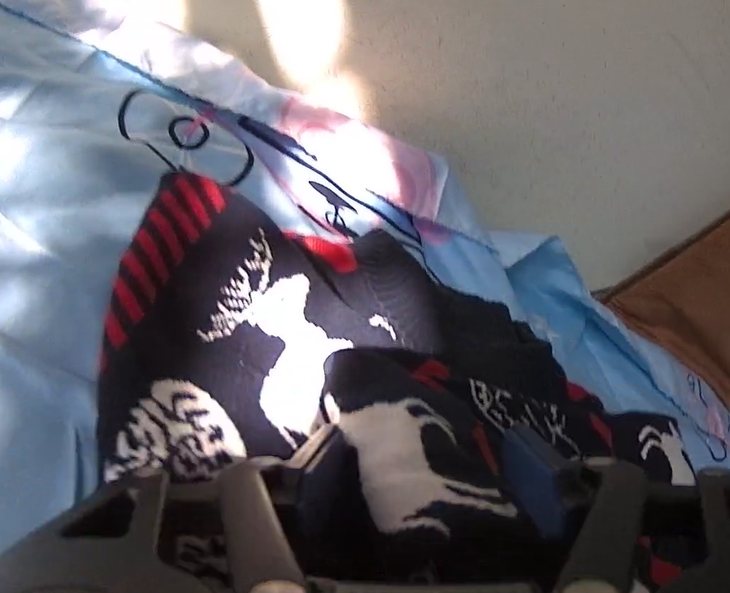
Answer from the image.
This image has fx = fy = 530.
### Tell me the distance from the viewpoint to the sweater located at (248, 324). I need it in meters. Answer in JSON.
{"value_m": 0.169}

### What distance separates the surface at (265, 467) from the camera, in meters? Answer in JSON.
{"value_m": 0.100}

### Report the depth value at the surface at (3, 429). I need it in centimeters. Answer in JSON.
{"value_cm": 11.9}

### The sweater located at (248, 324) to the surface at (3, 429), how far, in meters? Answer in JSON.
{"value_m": 0.086}

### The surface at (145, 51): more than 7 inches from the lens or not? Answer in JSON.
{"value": true}

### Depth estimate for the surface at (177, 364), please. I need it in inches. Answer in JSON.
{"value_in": 5.7}

